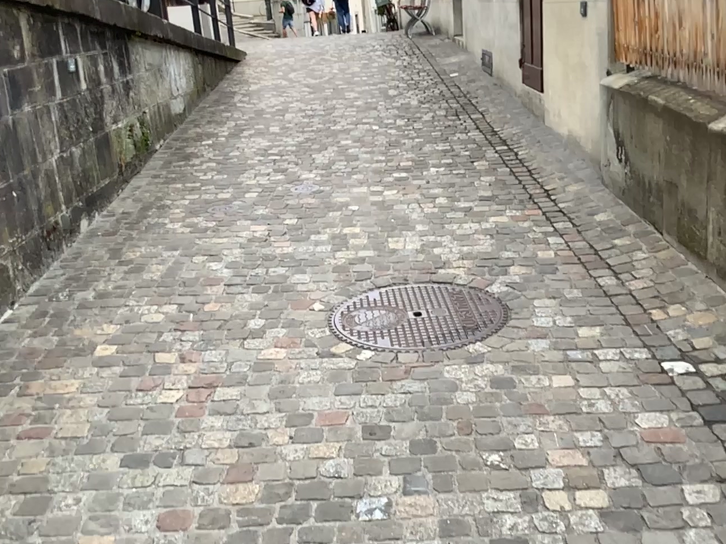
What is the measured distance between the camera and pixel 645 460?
258cm

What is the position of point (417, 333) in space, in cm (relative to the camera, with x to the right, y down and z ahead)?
(22, 25, 357)

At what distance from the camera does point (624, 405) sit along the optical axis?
2899 millimetres

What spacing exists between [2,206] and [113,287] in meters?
0.66

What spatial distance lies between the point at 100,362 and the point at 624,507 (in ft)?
6.73

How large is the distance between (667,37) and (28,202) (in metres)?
3.08

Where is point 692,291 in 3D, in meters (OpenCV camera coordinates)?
(1.38, 0.08, 3.73)

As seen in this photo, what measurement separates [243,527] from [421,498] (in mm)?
487

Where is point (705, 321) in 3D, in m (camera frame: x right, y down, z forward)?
(1.33, 0.19, 3.46)

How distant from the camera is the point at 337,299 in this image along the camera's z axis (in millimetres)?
3974

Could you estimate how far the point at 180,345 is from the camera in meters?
3.59

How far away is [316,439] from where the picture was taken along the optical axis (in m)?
2.83

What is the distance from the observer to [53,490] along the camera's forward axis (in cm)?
263

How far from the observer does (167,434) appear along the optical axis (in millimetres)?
2908

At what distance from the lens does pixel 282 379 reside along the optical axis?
10.7 feet

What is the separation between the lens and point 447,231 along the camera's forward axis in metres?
4.77
